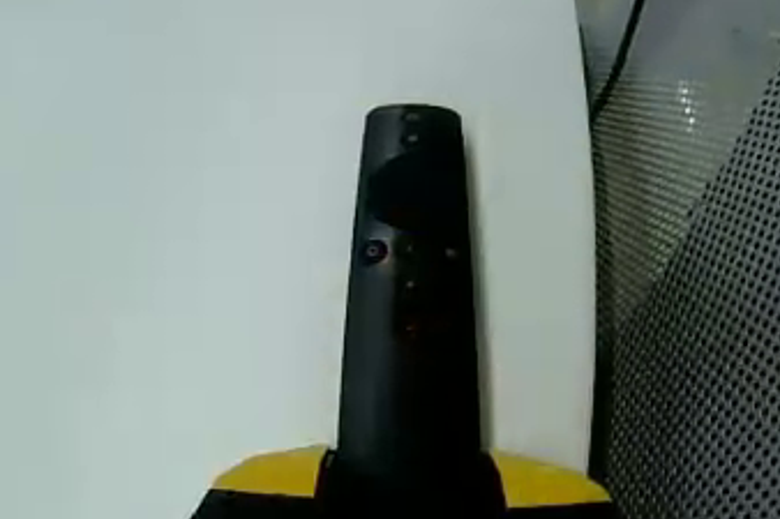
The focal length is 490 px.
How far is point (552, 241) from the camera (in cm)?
16.6
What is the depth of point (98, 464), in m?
0.115
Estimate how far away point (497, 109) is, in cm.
20.6
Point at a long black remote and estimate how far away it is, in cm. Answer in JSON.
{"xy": [405, 476], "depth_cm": 10.3}
